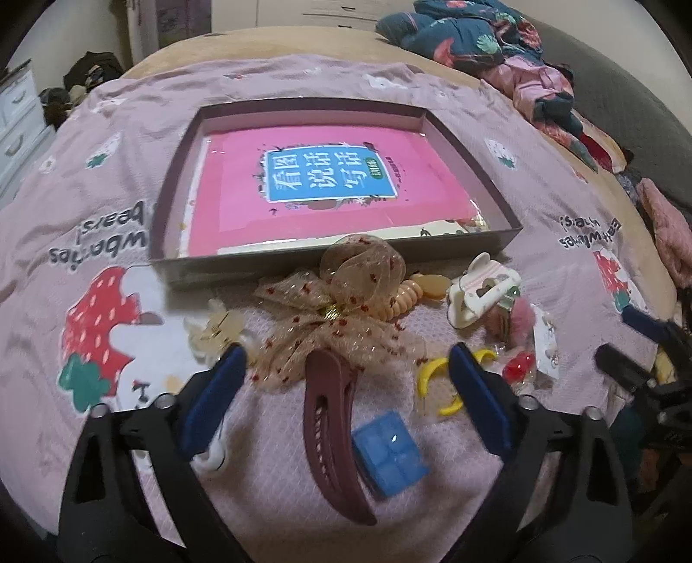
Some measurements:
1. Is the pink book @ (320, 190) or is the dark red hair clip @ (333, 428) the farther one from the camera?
The pink book
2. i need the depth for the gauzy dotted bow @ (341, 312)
About 15 centimeters
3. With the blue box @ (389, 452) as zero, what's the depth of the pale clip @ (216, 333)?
About 2 centimeters
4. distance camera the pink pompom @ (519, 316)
About 16 centimeters
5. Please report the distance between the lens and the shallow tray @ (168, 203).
About 17 centimeters
